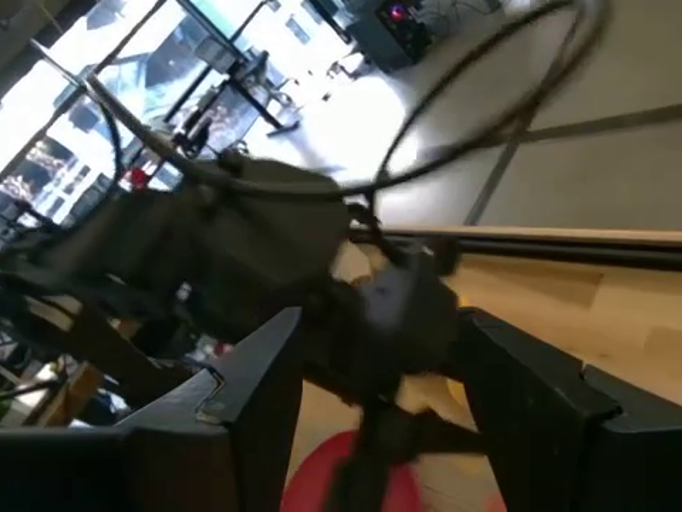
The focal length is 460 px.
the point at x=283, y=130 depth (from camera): 4840 mm.
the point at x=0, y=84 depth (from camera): 3604 mm.
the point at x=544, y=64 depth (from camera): 2295 mm.
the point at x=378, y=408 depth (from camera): 257 mm.
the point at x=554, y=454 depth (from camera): 68 mm.
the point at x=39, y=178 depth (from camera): 3811 mm.
